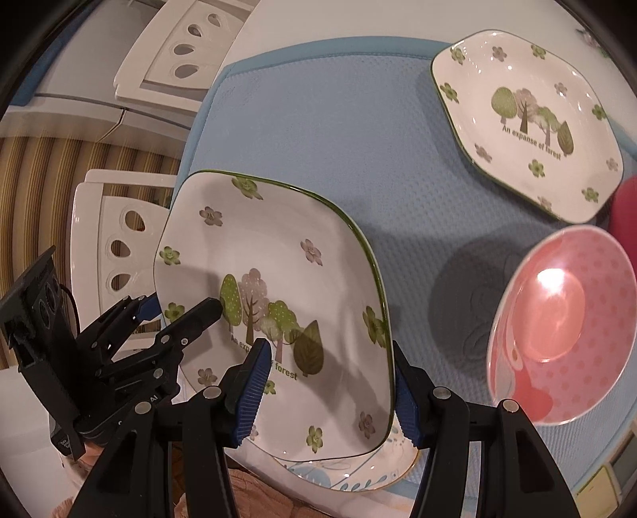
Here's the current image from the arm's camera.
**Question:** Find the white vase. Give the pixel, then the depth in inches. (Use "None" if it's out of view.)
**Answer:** None

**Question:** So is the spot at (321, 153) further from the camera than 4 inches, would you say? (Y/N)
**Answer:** Y

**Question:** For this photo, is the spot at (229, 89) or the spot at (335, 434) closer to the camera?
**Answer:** spot at (335, 434)

